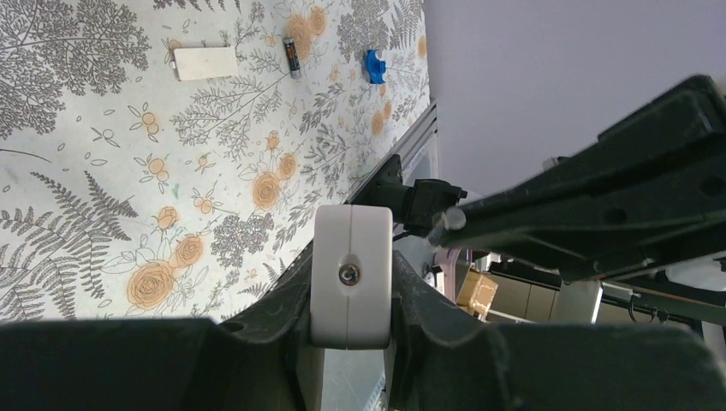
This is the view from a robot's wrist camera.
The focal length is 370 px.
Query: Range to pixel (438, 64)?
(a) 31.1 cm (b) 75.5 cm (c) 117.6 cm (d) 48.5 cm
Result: b
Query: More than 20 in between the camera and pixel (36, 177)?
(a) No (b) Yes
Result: a
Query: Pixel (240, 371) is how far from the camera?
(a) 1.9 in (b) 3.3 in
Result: a
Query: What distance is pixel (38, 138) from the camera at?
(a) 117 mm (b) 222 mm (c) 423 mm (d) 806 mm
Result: b
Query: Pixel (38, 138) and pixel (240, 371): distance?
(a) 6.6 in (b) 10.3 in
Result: b
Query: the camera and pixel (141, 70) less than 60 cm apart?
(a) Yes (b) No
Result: a
